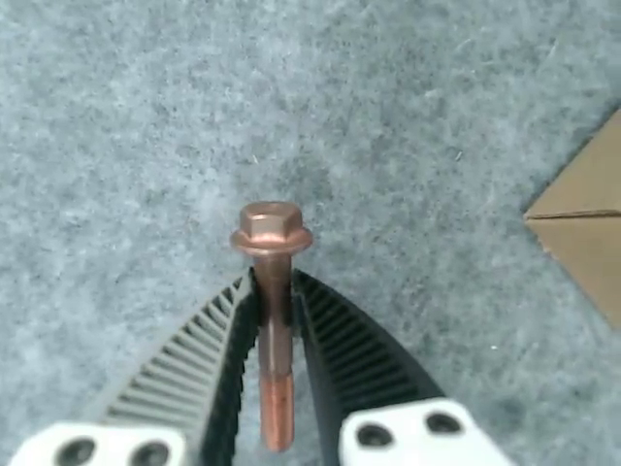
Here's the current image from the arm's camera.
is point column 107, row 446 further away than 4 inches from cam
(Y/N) N
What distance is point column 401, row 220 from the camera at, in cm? 14.2
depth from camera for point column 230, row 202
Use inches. 5.3
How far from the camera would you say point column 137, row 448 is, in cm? 6.9
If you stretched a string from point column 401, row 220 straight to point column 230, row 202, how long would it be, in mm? 55
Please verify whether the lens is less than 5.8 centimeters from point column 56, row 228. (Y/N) N
